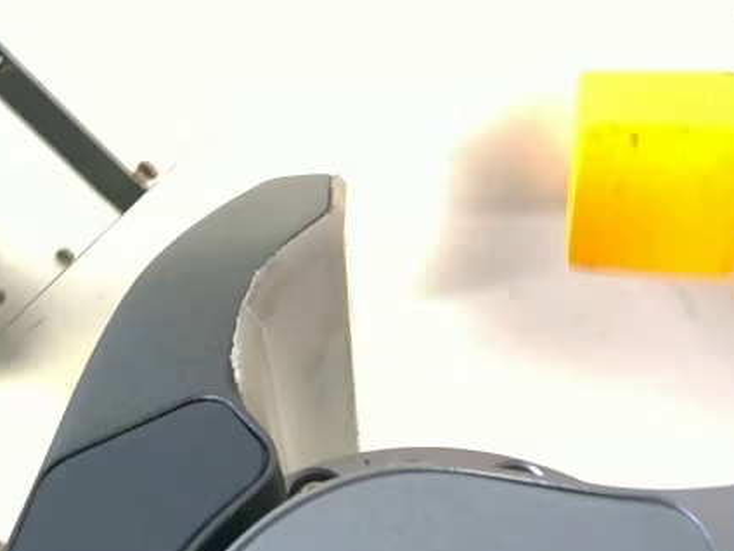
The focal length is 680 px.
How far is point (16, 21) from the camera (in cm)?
22.9
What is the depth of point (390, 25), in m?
0.195
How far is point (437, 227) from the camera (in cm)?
22.6
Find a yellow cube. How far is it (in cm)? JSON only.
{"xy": [672, 153], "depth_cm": 15.2}
